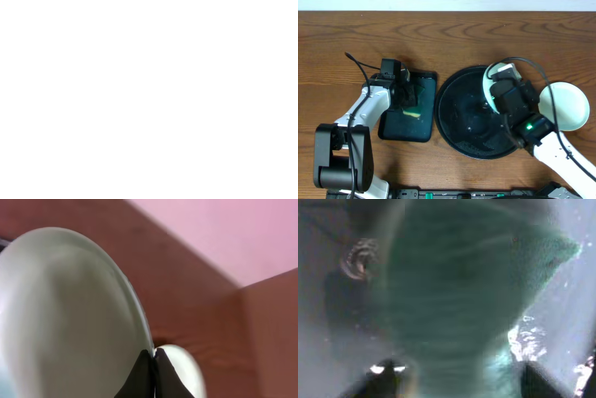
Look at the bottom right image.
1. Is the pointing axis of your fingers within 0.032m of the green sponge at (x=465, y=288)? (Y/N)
Y.
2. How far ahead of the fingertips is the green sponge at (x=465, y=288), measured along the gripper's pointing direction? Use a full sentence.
The fingertips would draw even with the green sponge at (x=465, y=288) after a forward move of 2.9cm.
